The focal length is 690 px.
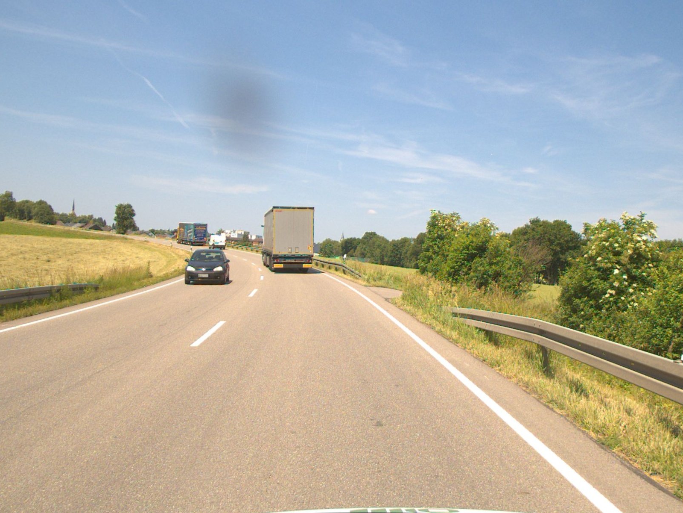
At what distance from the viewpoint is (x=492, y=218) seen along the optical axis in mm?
35798

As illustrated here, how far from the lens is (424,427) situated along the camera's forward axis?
613cm

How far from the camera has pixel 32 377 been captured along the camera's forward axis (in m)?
8.55

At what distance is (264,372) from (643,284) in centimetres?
1189

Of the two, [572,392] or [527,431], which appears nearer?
[527,431]

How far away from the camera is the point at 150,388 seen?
25.5 ft

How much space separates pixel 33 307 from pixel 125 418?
11883mm

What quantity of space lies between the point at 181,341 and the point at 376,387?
16.5 feet

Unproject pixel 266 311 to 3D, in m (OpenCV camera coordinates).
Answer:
(-1.93, 1.34, 17.89)

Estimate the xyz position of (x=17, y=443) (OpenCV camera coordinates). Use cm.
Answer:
(-256, 140, 557)

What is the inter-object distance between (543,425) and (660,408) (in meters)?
1.00

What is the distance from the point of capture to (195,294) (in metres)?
24.1

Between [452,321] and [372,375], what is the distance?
16.5 feet

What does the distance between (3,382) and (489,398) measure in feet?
18.3

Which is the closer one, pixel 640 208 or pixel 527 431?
pixel 527 431

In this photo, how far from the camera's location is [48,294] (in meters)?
18.5

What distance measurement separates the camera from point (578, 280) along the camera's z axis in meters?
19.3

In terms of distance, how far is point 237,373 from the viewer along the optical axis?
883cm

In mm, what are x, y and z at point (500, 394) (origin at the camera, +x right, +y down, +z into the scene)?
(1723, 1426, 7414)

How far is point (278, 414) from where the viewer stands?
6.59m

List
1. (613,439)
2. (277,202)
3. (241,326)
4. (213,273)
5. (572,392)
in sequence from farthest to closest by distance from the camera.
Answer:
(277,202) > (213,273) > (241,326) > (572,392) > (613,439)

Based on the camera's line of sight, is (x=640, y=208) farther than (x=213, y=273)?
No

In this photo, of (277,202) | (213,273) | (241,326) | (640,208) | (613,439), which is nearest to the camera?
(613,439)
